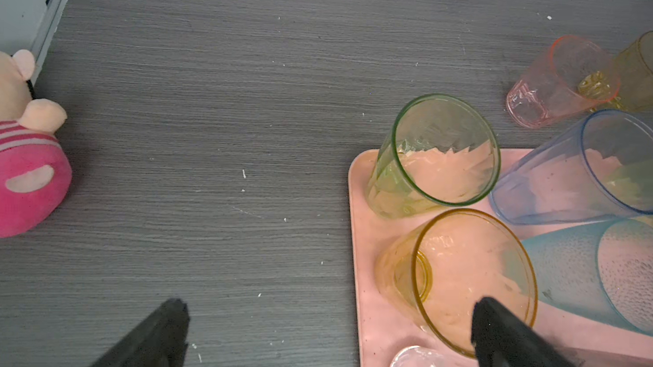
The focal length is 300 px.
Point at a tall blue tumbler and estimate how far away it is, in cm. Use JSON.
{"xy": [587, 175], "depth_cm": 23.4}
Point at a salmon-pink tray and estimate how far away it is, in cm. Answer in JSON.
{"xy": [389, 333], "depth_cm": 29.6}
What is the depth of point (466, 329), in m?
0.219
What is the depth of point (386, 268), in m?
0.261
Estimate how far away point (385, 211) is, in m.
0.298
